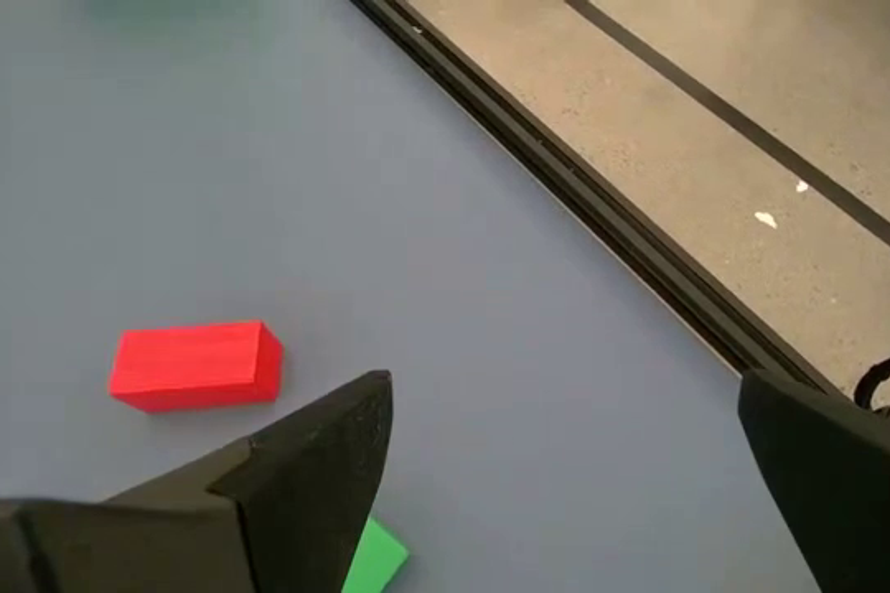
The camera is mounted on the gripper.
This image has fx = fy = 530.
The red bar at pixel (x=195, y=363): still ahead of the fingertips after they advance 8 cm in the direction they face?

Yes.

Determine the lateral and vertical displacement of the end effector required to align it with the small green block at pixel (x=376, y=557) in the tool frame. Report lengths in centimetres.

6.4 cm to the left, 11.2 cm down.

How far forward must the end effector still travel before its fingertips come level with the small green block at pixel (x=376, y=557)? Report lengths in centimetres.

6.3 cm.

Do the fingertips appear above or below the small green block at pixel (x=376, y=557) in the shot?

Above.

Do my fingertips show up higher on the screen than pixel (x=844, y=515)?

Yes.

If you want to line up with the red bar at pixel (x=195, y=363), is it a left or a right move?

Left.

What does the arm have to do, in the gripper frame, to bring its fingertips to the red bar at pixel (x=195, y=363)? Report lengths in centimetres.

14.8 cm to the left, 5.1 cm down, 10.8 cm forward.

